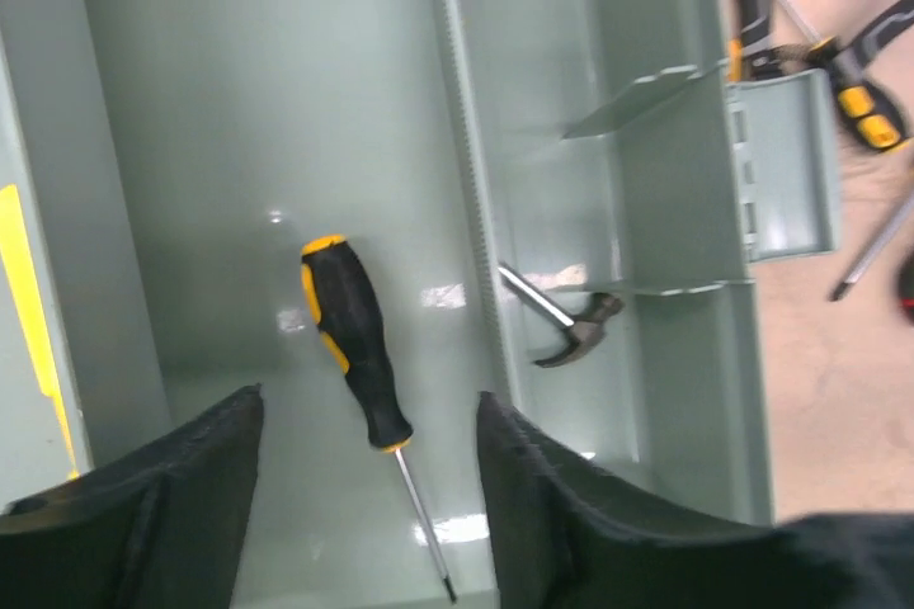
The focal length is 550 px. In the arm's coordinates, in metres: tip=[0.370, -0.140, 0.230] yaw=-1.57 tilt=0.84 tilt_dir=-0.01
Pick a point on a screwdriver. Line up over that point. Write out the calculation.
Screwdriver: at (340, 294)
Going straight down, the gripper lands at: (374, 371)
Error right in the picture ~ -0.013 m
Error up in the picture ~ 0.030 m
Picture right, in the arm's axes = (cos(yaw), sin(yaw)) = (cos(-1.57), sin(-1.57)) = (0.001, -1.000)
Picture up, in the arm's axes = (-sin(yaw), cos(yaw)) = (1.000, 0.001)
Move = error right * picture right + error up * picture up = -0.013 * (0.001, -1.000) + 0.030 * (1.000, 0.001) = (0.030, 0.013) m
Target = tip + move = (0.370, -0.140) + (0.030, 0.013) = (0.400, -0.127) m
Length of the move = sqrt(0.030**2 + 0.013**2) = 0.033 m
Already lined up (within 0.02 m)? 0.033 >= 0.02, so no
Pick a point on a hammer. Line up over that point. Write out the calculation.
Hammer: at (579, 326)
Going straight down, the gripper lands at: (374, 371)
Error right in the picture ~ 0.128 m
Error up in the picture ~ 0.015 m
Picture right, in the arm's axes = (cos(yaw), sin(yaw)) = (cos(-1.57), sin(-1.57)) = (0.001, -1.000)
Picture up, in the arm's axes = (-sin(yaw), cos(yaw)) = (1.000, 0.001)
Move = error right * picture right + error up * picture up = 0.128 * (0.001, -1.000) + 0.015 * (1.000, 0.001) = (0.015, -0.128) m
Target = tip + move = (0.370, -0.140) + (0.015, -0.128) = (0.385, -0.268) m
Length of the move = sqrt(0.015**2 + (-0.128)**2) = 0.129 m
Already lined up (within 0.02 m)? 0.129 >= 0.02, so no
